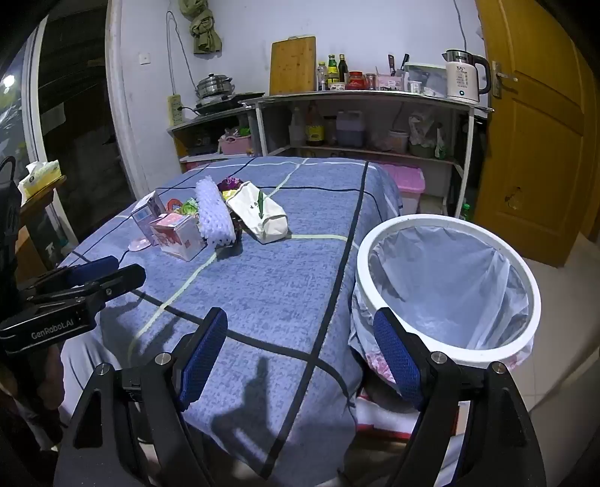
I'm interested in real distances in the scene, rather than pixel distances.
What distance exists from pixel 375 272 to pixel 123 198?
9.843ft

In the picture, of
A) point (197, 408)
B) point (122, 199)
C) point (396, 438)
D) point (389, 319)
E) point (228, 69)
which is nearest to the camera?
point (389, 319)

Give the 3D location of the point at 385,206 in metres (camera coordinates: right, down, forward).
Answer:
(0.192, -0.100, 0.479)

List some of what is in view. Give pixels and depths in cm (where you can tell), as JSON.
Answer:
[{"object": "red carton", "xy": [178, 236], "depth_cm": 25.3}, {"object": "liner", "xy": [446, 285], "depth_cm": 31.2}, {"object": "pink storage box", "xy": [409, 184], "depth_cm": 89.1}, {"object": "bag", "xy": [261, 215], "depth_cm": 29.2}, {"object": "tissue box", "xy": [39, 176]}]

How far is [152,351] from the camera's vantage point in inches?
6.47

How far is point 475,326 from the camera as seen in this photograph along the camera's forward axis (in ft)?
0.85

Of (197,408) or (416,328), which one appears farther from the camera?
(416,328)

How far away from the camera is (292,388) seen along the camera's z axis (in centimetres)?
14.5

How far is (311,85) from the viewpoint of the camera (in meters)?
1.12

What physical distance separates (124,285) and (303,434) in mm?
170

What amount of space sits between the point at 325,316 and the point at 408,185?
888mm

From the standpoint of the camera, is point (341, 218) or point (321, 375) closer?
point (321, 375)

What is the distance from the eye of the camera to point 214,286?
0.23 meters

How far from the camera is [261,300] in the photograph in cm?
21.1

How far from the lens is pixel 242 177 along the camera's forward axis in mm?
526

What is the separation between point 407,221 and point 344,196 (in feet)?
0.39

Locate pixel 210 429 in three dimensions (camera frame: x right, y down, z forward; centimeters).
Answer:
(-6.2, 12.6, 11.9)

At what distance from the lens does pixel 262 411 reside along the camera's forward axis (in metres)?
0.13
